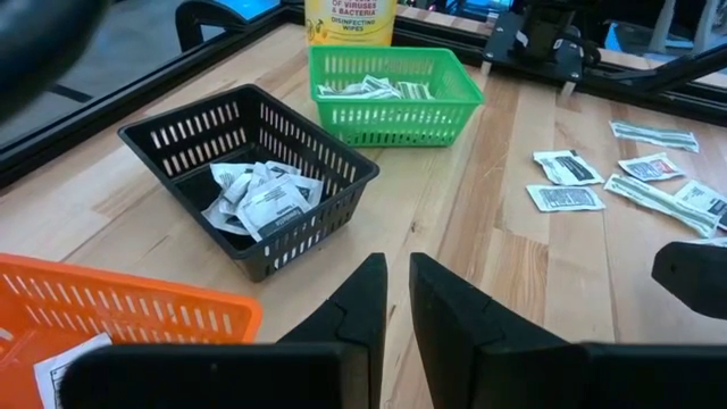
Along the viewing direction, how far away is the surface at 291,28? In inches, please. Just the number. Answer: 22.0
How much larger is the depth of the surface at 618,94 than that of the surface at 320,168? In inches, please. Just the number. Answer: 7.1
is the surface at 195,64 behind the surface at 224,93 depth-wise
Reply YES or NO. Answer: YES
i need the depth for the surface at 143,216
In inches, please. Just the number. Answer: 10.8
